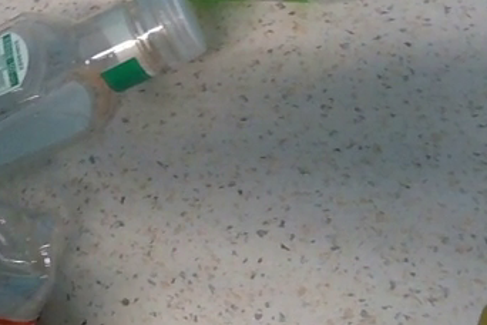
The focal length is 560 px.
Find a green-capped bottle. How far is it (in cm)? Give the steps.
Pixel: (36, 84)
Endpoints: (10, 20), (75, 139)
Size in the image = sqrt((75 - 10)^2 + (139 - 20)^2) = 136 px
Actual size: about 6.4 cm
Distance = focal length * actual size / size in the image = 560 * 6.4 / 136 = 26.4 cm
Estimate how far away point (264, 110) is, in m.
0.263
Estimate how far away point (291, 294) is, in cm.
23.0
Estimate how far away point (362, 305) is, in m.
0.219
